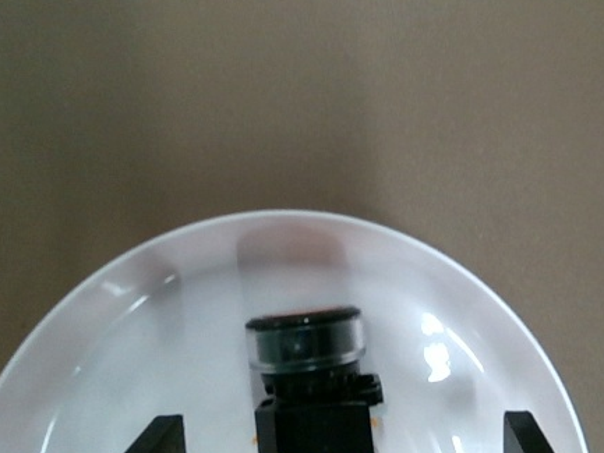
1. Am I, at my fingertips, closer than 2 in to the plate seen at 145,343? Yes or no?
no
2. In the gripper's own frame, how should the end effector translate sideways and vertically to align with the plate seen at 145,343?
left by 2.5 in, up by 0.9 in
